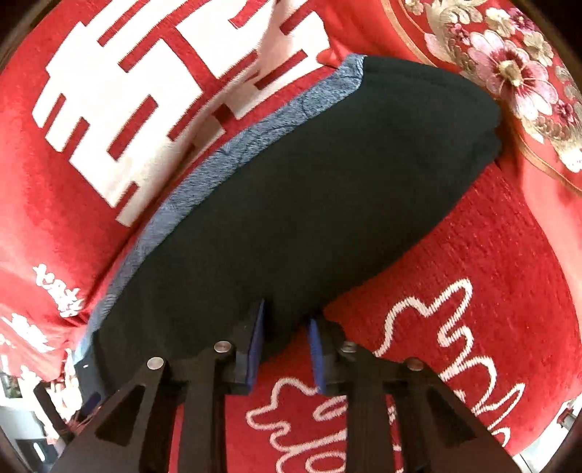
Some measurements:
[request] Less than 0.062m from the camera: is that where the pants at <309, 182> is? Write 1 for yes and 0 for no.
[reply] 0
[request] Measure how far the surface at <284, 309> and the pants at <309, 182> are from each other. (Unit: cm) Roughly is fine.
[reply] ~8cm
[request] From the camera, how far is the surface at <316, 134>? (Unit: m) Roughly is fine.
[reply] ~0.13m
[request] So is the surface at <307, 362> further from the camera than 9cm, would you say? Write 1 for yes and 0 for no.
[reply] 1
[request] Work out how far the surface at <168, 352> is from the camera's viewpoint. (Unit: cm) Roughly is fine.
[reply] ~15cm
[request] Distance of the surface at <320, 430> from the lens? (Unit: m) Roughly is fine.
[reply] ~0.11m
